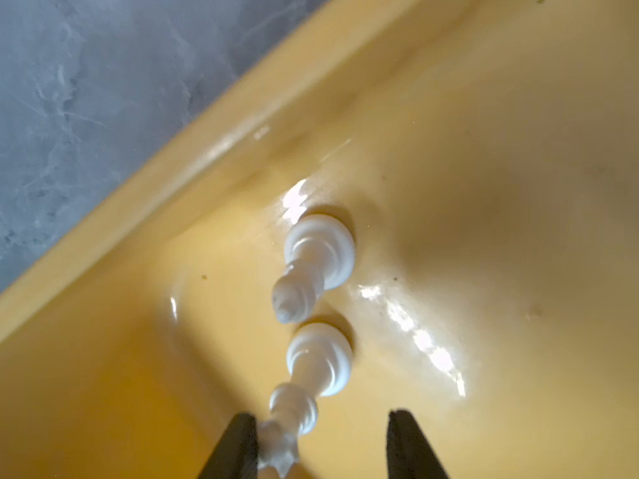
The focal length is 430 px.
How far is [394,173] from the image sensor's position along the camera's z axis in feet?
0.364

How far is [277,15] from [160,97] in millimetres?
41

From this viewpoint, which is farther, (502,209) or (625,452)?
(625,452)

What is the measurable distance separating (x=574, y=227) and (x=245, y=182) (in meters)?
0.084

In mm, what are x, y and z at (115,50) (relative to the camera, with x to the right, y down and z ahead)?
(-58, -50, 118)

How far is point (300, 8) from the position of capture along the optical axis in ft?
0.339

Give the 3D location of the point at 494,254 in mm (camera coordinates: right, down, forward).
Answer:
(46, 3, 114)

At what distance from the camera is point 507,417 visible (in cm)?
13.3

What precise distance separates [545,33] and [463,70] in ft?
0.061

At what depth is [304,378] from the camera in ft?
0.397

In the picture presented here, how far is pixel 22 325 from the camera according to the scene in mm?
71

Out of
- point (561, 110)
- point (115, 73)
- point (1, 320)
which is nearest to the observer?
point (1, 320)

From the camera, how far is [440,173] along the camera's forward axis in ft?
0.356

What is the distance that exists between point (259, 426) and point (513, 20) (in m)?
0.102

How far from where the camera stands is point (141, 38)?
115mm

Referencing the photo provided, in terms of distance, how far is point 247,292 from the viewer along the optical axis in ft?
0.448

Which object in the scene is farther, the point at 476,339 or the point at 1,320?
the point at 476,339

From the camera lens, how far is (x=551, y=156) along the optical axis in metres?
0.101

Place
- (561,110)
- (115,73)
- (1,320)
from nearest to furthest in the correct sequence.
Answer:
(1,320)
(561,110)
(115,73)

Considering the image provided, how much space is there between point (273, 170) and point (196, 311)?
0.055m

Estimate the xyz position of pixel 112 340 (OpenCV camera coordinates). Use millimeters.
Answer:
(-60, 26, 129)

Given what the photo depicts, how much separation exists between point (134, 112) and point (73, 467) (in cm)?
9.0

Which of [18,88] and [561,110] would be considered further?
[18,88]
